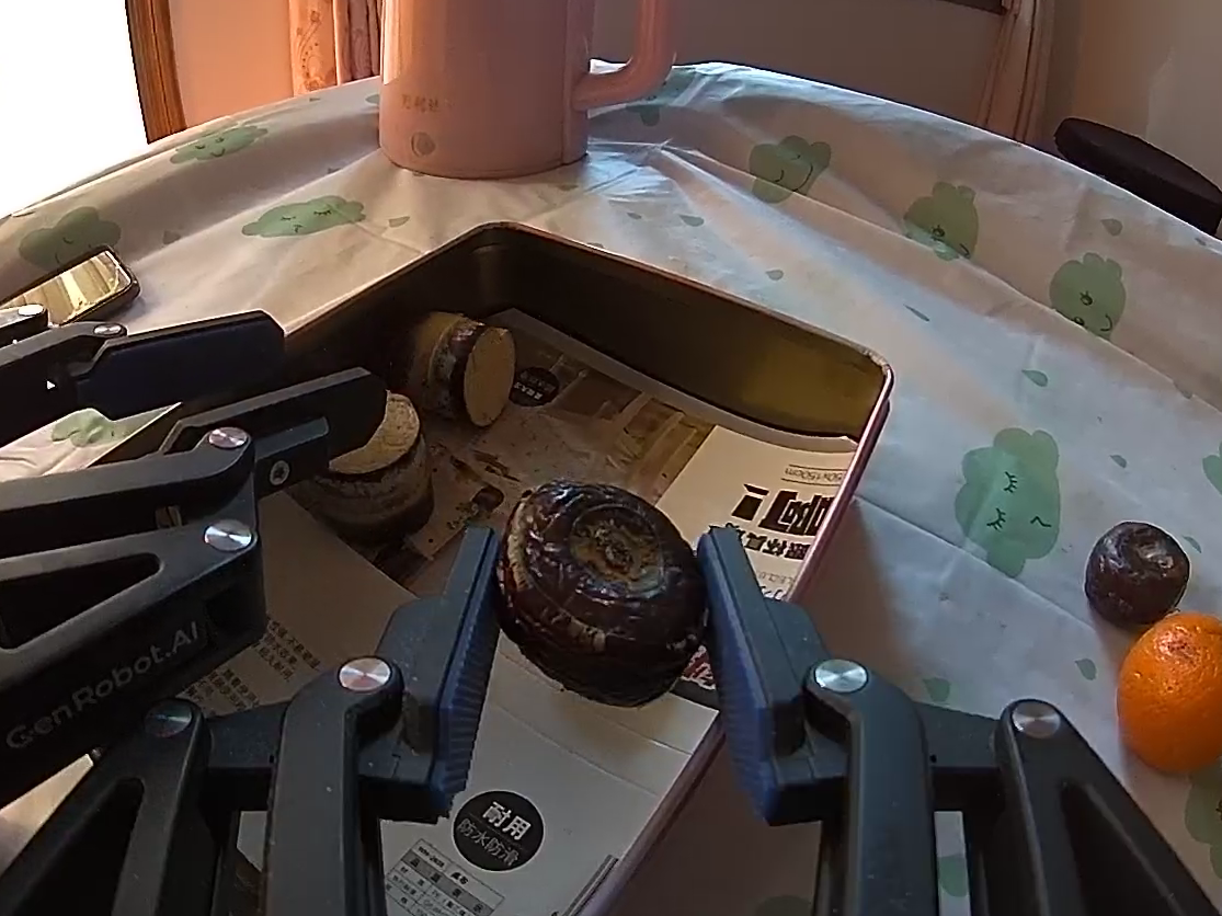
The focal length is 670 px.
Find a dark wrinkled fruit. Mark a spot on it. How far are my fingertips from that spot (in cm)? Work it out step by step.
Where the fingertips would meet: at (600, 556), depth ≈ 12.9 cm
Dark wrinkled fruit: at (602, 598), depth ≈ 9.7 cm
Forward = object depth − fingertip depth = 9.7 − 12.9 = -3.2 cm
Right of the fingertips ≈ 0.0 cm
Down from the fingertips ≈ -0.2 cm
Straight-line distance = √(forward² + right² + down²) = √((-3.2)² + 0.0² + (-0.2)²) = 3.2 cm
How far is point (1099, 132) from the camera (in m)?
1.548
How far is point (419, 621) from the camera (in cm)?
8.8
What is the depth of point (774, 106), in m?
0.389
